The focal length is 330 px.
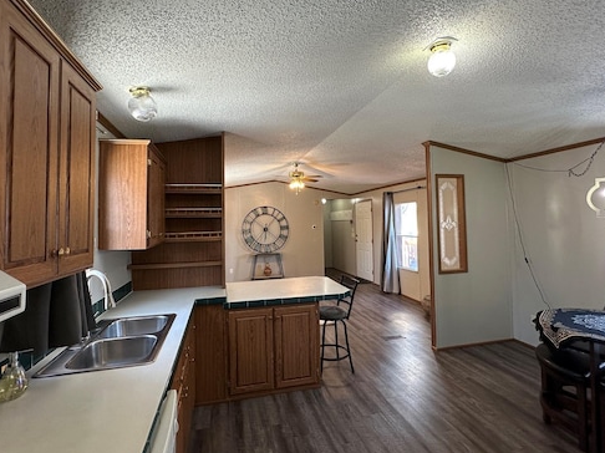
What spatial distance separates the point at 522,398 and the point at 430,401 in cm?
81

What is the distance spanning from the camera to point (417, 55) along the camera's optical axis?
6.61 feet

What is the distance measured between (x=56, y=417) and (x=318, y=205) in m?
6.85

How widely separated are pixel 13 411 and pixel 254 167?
458cm

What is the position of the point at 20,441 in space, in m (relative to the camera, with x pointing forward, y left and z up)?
(1.03, 0.84, -0.63)

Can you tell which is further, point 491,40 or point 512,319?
point 512,319

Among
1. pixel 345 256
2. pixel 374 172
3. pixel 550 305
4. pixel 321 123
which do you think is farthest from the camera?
pixel 345 256

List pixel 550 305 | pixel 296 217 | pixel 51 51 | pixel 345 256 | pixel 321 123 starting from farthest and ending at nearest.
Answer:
pixel 345 256, pixel 296 217, pixel 550 305, pixel 321 123, pixel 51 51

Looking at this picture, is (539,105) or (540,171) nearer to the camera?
(539,105)

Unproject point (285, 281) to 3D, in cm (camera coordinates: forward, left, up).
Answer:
(374, 19, -60)

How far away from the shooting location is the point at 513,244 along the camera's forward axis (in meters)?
4.33

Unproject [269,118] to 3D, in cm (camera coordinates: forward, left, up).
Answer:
(293, 29, 96)

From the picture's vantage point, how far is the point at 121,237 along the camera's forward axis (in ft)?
7.76

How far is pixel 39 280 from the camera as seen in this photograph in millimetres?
1058

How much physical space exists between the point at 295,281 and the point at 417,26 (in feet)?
8.89

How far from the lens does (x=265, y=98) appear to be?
243 cm

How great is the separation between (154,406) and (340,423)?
6.00ft

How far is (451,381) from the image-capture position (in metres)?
3.29

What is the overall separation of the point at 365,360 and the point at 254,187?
466cm

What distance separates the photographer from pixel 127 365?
5.23 feet

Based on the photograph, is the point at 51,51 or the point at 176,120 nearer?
the point at 51,51

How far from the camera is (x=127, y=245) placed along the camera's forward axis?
2.37m

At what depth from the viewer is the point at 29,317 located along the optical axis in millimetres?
1341
